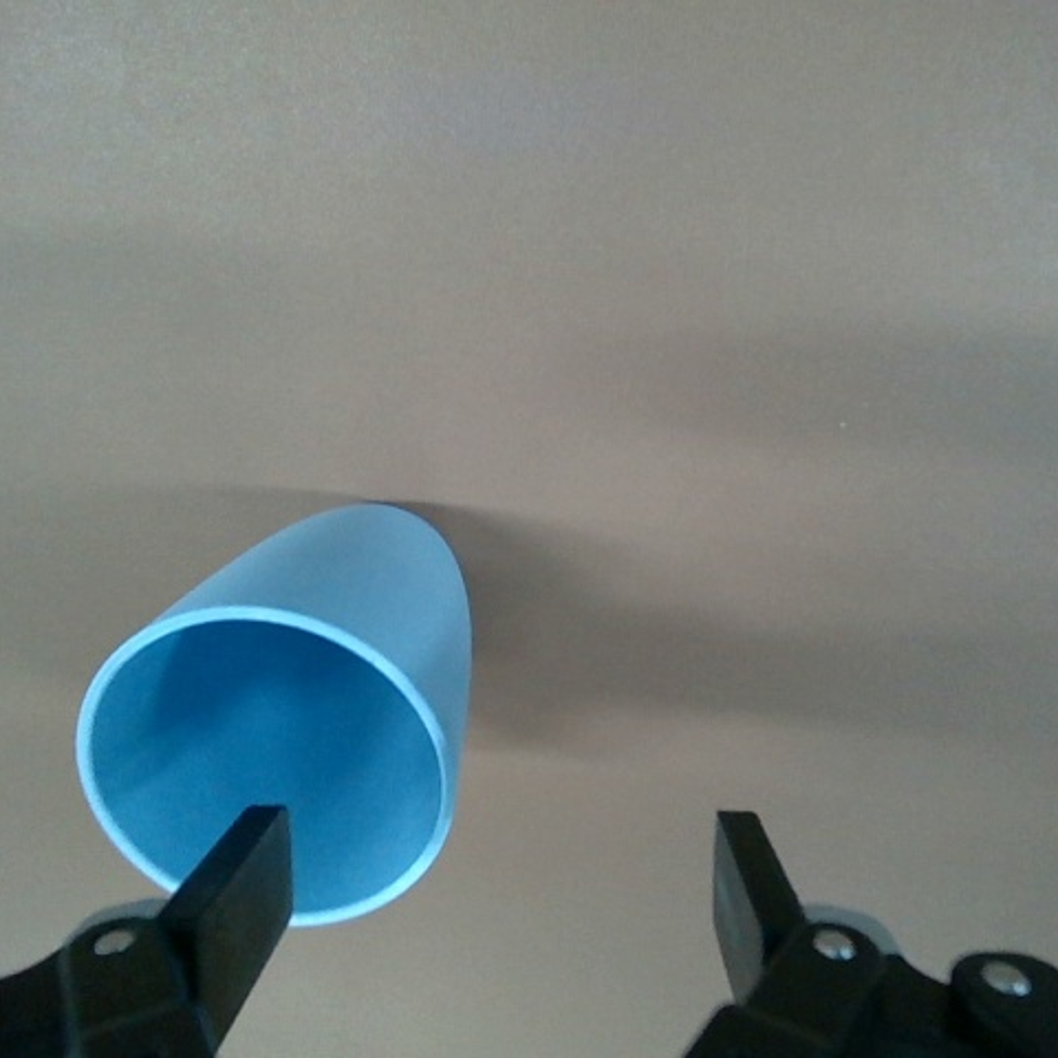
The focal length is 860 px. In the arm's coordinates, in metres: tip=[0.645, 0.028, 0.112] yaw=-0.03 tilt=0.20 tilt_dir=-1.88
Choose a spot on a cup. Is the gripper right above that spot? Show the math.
Cup: at (303, 682)
Where the gripper would land: (547, 612)
Error right in the image ≈ -0.066 m
Error up in the image ≈ -0.005 m
Image right, in the arm's axes = (cos(yaw), sin(yaw)) = (cos(-0.03), sin(-0.03)) = (1.000, -0.030)
Image up, in the arm's axes = (-sin(yaw), cos(yaw)) = (0.030, 1.000)
Move = error right × image right + error up × image up = -0.066 × (1.000, -0.030) + (-0.005) × (0.030, 1.000) = (-0.066, -0.003) m
Target = tip + move = (0.645, 0.028) + (-0.066, -0.003) = (0.579, 0.025) m
Length of the move = √((-0.066)² + (-0.003)²) = 0.066 m
Lined up (within 0.02 m)? 0.066 ≥ 0.02, so no
